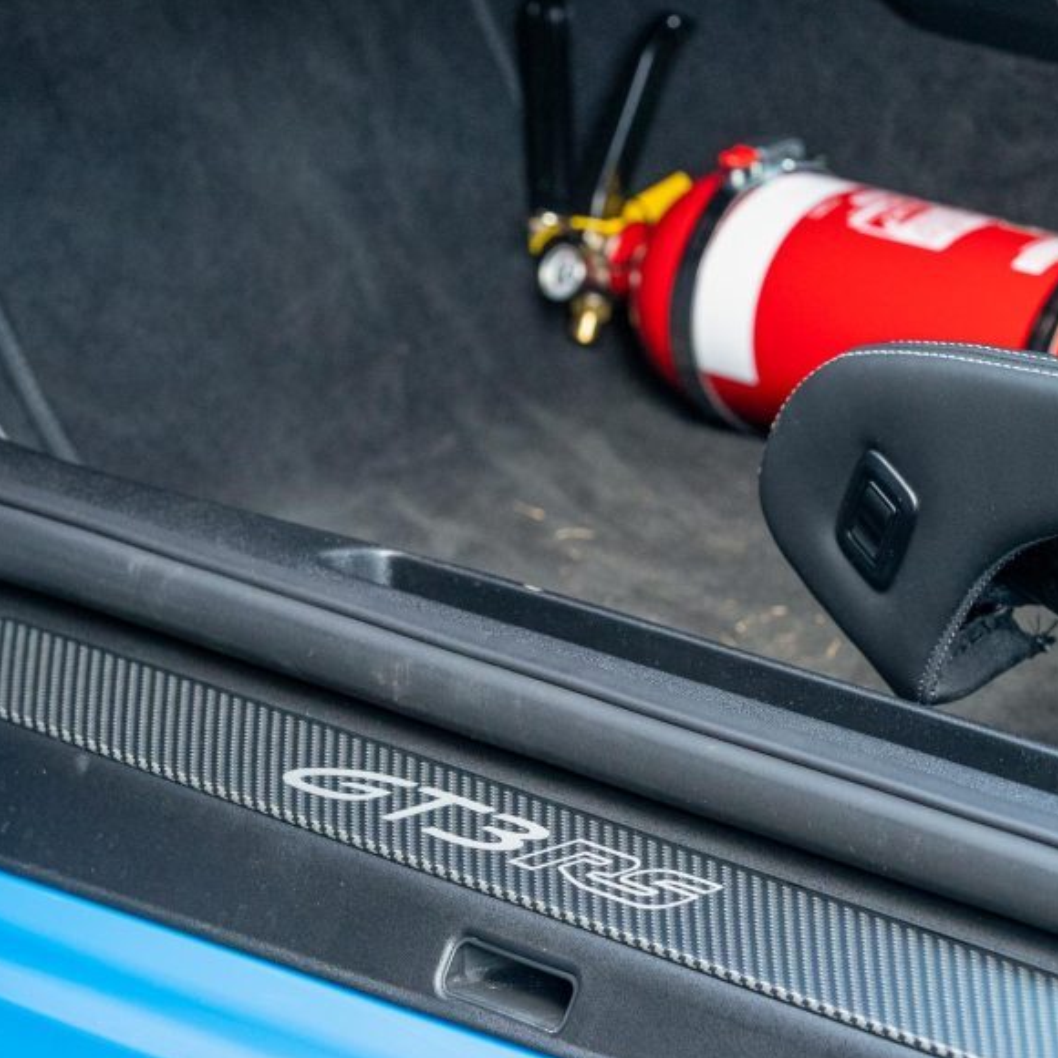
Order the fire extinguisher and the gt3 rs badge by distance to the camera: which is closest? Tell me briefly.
The closer one is the gt3 rs badge.

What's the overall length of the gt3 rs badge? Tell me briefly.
15 centimetres end to end.

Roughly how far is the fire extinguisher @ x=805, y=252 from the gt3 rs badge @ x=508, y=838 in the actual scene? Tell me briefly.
Best guess: 67 centimetres.

